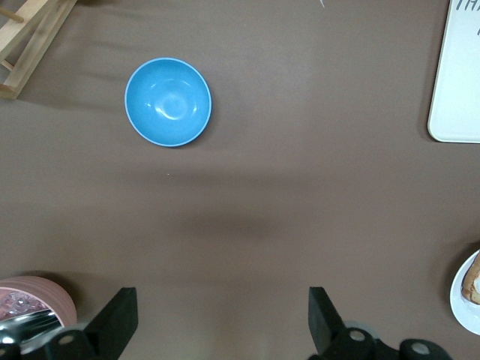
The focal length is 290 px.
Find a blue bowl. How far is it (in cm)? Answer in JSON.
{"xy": [167, 94], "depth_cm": 48.9}
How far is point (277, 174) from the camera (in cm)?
53.6
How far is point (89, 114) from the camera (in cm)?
50.2
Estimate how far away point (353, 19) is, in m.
0.480
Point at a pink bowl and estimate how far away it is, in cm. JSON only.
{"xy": [46, 290], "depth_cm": 51.1}
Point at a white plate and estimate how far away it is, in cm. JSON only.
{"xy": [466, 310], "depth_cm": 59.4}
